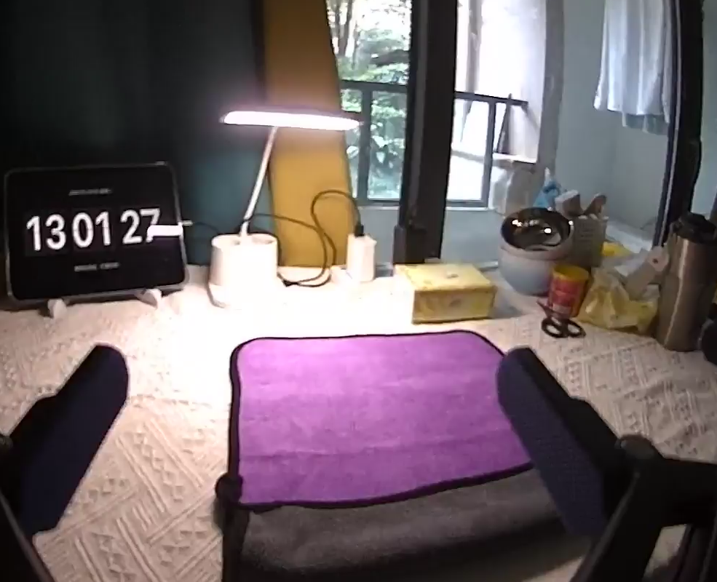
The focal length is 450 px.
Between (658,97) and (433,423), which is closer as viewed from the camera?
(433,423)

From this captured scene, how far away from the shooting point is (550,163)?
7.761ft

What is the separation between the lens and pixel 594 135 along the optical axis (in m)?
2.32

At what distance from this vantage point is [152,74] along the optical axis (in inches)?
20.36

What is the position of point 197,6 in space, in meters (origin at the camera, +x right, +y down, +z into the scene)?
(-0.207, -0.373, 0.473)

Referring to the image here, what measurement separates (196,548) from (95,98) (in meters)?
0.57

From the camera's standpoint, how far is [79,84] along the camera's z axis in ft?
1.57

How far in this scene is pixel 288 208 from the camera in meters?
0.65

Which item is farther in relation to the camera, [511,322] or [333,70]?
[511,322]

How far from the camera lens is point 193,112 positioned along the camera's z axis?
55.0cm

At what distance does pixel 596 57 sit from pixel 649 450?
9.230 ft

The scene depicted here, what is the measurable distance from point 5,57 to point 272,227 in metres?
0.49

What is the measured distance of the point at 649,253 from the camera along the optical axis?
508 millimetres

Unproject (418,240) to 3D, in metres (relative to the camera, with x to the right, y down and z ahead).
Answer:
(0.089, -0.073, 0.655)

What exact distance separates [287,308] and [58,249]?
316mm

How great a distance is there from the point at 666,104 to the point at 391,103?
1.52 m

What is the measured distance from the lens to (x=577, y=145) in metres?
2.34

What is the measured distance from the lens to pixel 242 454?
1.068ft

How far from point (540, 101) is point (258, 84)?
2.19 meters

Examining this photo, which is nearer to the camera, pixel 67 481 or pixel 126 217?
pixel 67 481

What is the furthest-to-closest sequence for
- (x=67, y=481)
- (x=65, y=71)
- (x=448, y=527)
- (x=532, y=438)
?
(x=65, y=71) → (x=448, y=527) → (x=532, y=438) → (x=67, y=481)

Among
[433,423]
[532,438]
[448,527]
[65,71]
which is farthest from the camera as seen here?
[65,71]

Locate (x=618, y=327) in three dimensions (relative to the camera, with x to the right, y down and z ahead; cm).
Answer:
(37.1, 6.4, 56.0)
